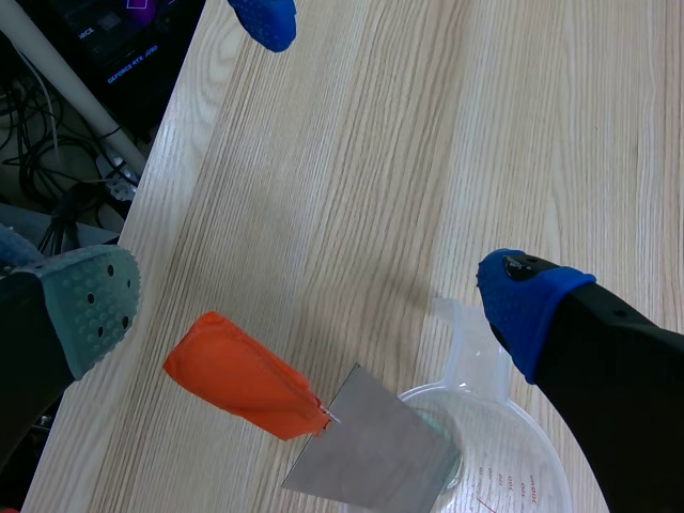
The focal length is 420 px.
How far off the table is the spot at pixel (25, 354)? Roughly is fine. 7 in
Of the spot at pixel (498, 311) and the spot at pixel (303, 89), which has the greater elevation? the spot at pixel (498, 311)
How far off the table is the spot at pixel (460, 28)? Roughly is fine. 0 in
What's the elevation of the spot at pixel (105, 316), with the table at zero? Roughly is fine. 7 in
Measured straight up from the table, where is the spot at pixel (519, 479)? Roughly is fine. 3 in
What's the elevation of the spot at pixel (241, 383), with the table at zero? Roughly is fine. 6 in
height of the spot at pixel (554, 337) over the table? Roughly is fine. 7 in
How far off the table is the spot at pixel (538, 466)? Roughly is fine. 3 in
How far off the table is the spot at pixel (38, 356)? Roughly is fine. 7 in
